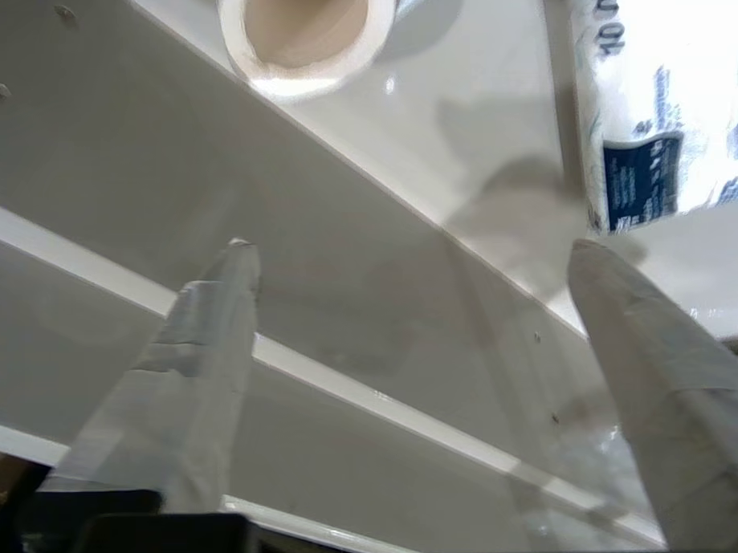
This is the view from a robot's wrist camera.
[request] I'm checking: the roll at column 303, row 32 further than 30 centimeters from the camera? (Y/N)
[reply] N
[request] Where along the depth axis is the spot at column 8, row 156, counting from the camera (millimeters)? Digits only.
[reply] 169
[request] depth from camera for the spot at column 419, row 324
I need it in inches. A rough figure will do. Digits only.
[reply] 11
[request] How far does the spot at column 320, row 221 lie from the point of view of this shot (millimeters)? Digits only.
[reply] 269
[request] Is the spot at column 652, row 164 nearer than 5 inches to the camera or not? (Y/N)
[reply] N
